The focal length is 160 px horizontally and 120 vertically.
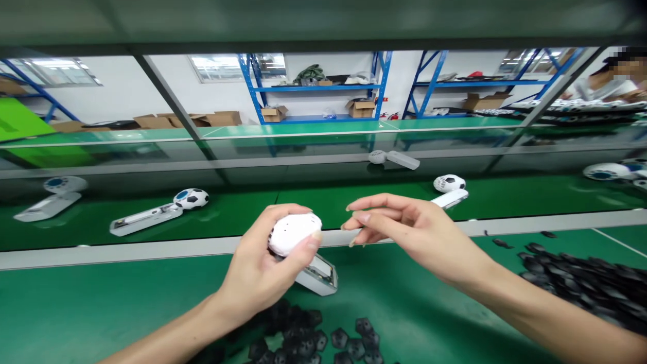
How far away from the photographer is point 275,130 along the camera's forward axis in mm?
2663

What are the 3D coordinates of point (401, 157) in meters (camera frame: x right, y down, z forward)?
(0.261, -0.110, 0.531)

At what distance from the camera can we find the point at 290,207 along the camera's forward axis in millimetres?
168

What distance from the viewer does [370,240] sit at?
0.188 m

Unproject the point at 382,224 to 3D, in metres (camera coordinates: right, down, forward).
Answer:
(0.056, 0.054, 0.154)

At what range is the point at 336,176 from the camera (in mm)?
612

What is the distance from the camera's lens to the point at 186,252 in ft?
1.381

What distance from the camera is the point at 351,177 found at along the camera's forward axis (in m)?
0.611

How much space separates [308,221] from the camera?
17.2cm

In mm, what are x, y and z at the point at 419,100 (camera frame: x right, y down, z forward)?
(1570, -1772, 2556)

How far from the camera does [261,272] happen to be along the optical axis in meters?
0.147

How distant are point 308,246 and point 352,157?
20.57 inches

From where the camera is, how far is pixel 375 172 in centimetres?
60.2
